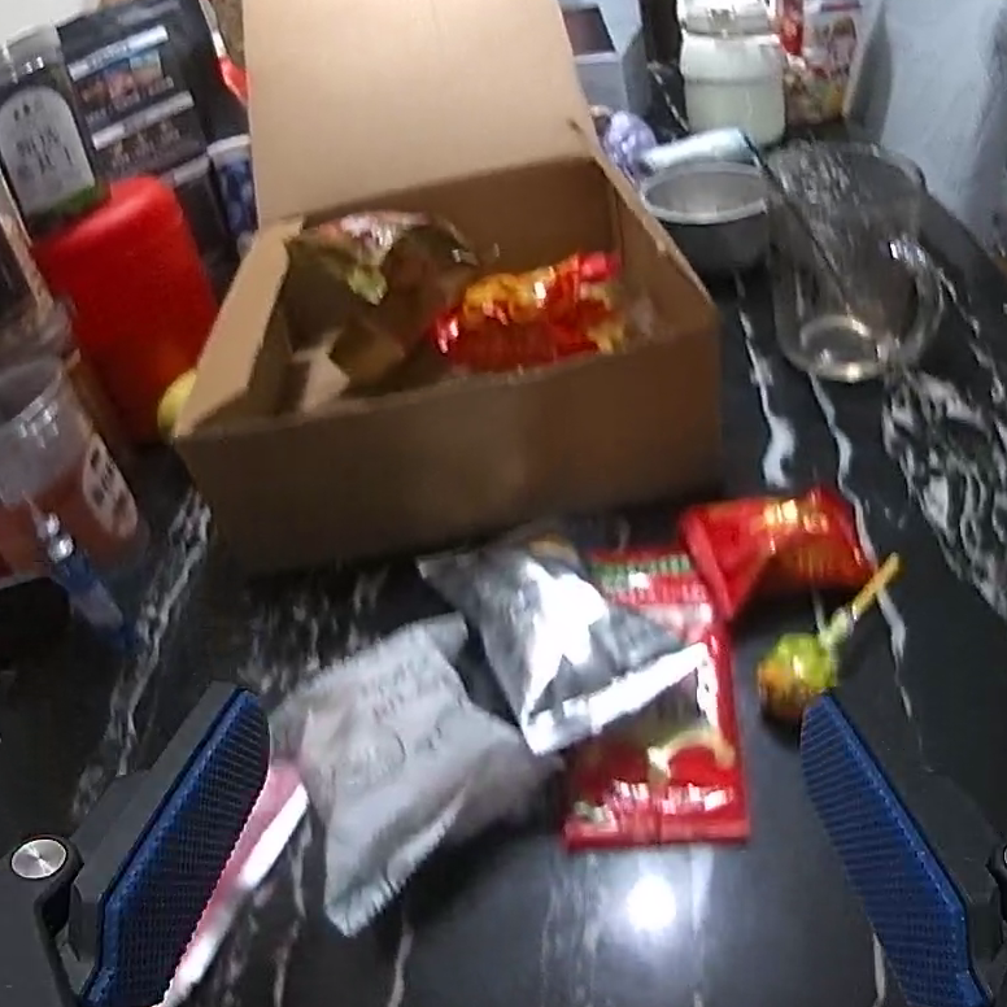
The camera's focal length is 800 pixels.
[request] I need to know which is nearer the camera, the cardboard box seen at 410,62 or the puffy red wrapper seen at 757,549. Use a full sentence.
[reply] Between the cardboard box seen at 410,62 and the puffy red wrapper seen at 757,549, the lens is nearest to the puffy red wrapper.
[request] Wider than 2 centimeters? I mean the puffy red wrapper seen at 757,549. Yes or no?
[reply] Yes.
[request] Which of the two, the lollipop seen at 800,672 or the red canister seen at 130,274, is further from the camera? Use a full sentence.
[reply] Given the lollipop seen at 800,672 and the red canister seen at 130,274, the farther one from the lens is the red canister.
